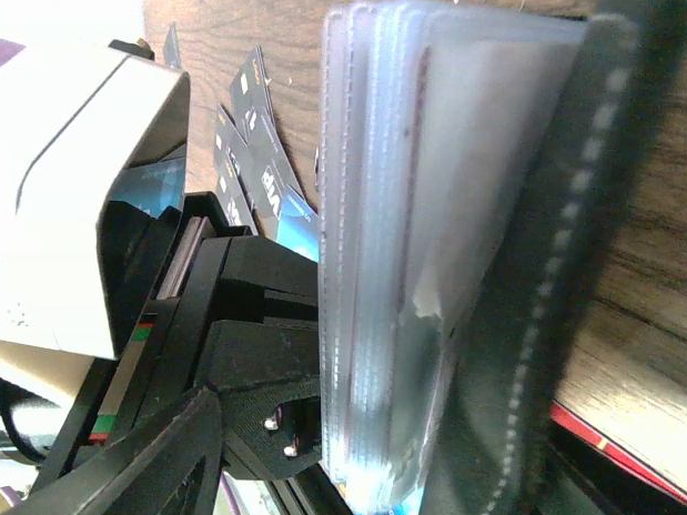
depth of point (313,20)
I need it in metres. 0.196 m
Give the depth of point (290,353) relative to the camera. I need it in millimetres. 104 mm
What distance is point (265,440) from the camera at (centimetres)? 11.8 cm
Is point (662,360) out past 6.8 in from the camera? No
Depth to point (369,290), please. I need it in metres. 0.071 m
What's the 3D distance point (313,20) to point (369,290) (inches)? 6.7 in
